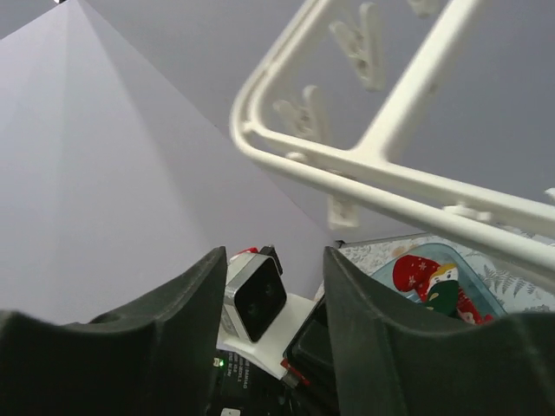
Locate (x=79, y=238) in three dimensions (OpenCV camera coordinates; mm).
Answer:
(-415, 56, 707)

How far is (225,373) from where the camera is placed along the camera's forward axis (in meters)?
0.25

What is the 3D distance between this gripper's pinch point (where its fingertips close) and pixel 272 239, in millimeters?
825

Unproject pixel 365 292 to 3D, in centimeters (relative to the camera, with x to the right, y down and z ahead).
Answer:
(2.4, 2.2, 9.3)

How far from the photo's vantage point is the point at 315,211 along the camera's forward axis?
1.02m

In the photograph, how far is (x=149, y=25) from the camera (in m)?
0.78

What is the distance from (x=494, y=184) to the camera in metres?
0.64

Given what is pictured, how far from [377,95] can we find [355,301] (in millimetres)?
620

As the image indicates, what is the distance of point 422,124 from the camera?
0.63 m

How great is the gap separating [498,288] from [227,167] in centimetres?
67.7

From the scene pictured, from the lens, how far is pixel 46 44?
741mm

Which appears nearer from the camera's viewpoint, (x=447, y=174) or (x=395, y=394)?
(x=395, y=394)

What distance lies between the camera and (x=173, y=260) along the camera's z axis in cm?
80.9

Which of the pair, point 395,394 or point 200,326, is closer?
point 395,394

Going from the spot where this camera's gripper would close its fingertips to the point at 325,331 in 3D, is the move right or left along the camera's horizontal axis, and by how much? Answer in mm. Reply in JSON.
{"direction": "right", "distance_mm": 29}

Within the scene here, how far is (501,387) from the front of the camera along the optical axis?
37mm

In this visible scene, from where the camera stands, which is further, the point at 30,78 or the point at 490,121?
the point at 30,78

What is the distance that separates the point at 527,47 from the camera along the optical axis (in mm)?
461

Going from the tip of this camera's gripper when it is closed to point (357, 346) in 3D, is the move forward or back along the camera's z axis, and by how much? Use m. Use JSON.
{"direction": "back", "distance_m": 0.063}

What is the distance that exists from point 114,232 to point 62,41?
0.45 meters

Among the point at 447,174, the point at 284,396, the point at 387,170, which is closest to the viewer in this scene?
the point at 387,170

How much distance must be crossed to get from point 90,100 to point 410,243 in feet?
2.71

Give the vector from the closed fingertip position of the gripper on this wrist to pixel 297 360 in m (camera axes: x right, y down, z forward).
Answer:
(0.012, 0.063, 0.039)

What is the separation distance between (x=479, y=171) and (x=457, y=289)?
0.24m

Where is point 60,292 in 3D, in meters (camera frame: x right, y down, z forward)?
(-0.433, 0.161, 0.671)

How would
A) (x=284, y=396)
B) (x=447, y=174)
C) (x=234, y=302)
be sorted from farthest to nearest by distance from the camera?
(x=447, y=174), (x=284, y=396), (x=234, y=302)

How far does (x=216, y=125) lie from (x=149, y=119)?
0.576 feet
